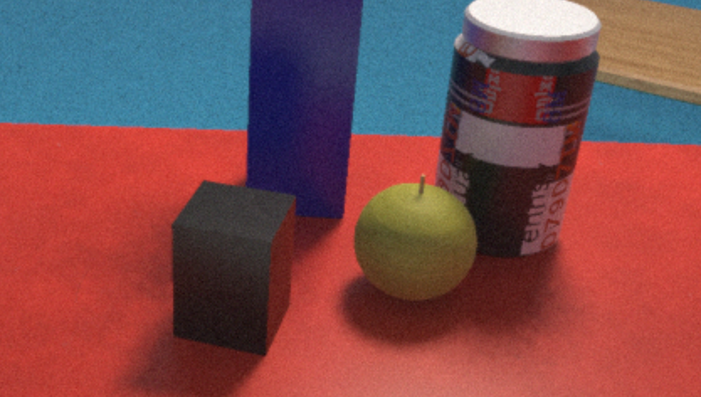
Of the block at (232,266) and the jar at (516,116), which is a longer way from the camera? the jar
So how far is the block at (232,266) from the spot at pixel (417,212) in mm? 103 millimetres
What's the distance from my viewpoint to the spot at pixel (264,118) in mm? 574 millimetres
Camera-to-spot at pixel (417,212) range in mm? 511 millimetres
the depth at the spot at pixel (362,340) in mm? 507 millimetres
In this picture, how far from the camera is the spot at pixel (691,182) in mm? 687 millimetres
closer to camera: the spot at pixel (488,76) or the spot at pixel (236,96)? the spot at pixel (488,76)
